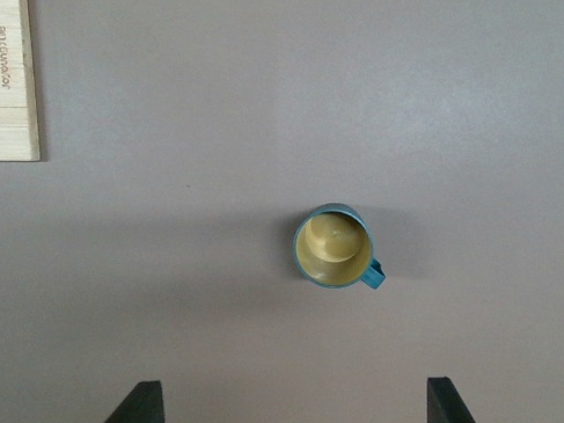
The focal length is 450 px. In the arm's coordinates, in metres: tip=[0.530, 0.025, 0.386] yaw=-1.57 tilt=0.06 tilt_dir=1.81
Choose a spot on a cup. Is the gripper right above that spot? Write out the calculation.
Cup: pixel (332, 242)
Going straight down, the gripper lands at: (334, 229)
Error right in the image: about -0.003 m
Error up in the image: about -0.017 m
Image right, in the arm's axes = (cos(yaw), sin(yaw)) = (cos(-1.57), sin(-1.57)) = (0.001, -1.000)
Image up, in the arm's axes = (-sin(yaw), cos(yaw)) = (1.000, 0.001)
Move = error right * image right + error up * image up = -0.003 * (0.001, -1.000) + (-0.017) * (1.000, 0.001) = (-0.017, 0.003) m
Goal = tip + move = (0.530, 0.025) + (-0.017, 0.003) = (0.513, 0.028) m
Length of the move = sqrt((-0.017)^2 + 0.003^2) = 0.017 m
Lined up (within 0.02 m)? 0.017 < 0.02, so yes
